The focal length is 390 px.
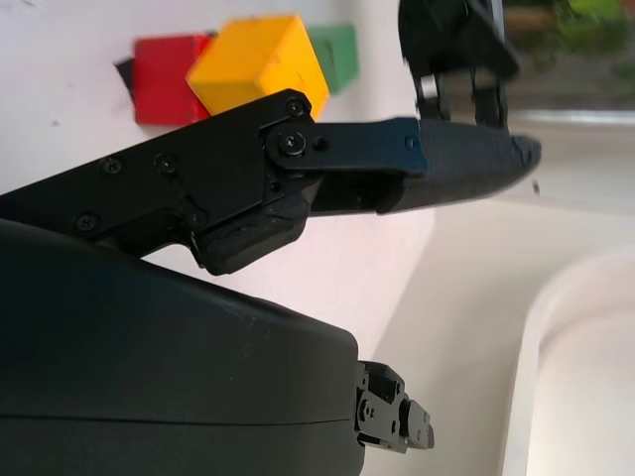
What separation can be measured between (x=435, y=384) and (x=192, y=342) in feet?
3.176

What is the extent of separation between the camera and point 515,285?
43.73 inches

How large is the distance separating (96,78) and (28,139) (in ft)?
0.153

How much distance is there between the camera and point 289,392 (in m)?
0.077

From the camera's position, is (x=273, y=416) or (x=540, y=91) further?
(x=540, y=91)

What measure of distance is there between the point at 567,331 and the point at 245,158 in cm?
106.1

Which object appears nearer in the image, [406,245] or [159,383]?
[159,383]

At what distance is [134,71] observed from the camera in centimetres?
21.6

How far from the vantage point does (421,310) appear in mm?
1100

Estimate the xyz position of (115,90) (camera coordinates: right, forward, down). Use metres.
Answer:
(-0.114, 0.210, -0.081)

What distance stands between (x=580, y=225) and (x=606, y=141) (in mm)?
581

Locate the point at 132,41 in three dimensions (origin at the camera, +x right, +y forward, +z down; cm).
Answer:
(-10.7, 21.3, -10.9)

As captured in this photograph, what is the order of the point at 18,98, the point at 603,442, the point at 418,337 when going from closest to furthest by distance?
the point at 18,98
the point at 603,442
the point at 418,337

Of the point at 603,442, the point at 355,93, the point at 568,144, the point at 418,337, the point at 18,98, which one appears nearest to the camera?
the point at 18,98

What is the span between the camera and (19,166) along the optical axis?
17.7cm

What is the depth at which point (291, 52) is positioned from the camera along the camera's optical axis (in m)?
0.186

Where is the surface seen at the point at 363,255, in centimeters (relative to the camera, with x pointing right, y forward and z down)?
(5.8, 60.2, 2.5)

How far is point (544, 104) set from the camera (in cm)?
166.2

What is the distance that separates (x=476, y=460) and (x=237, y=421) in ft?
2.923

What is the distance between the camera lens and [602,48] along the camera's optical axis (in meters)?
1.519

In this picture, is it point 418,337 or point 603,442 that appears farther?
point 418,337

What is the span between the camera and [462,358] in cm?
96.4

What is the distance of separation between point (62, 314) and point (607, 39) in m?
1.982
